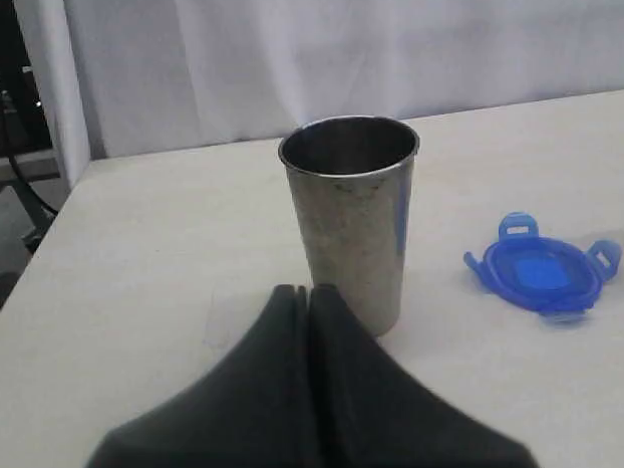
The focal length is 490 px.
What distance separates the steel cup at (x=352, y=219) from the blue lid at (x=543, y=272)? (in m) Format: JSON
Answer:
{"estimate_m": 0.192}
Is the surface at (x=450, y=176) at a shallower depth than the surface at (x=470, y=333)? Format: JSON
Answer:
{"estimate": false}
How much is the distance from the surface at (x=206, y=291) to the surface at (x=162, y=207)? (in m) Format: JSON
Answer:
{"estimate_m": 0.168}
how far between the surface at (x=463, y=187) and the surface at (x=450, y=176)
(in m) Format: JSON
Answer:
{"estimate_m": 0.026}
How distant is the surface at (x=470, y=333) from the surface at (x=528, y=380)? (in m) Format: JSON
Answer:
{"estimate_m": 0.049}
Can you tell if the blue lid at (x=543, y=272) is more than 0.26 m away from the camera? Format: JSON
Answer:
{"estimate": true}
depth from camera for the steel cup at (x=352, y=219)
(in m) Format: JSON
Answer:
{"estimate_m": 0.294}
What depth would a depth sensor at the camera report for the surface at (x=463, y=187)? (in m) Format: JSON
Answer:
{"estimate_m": 0.518}
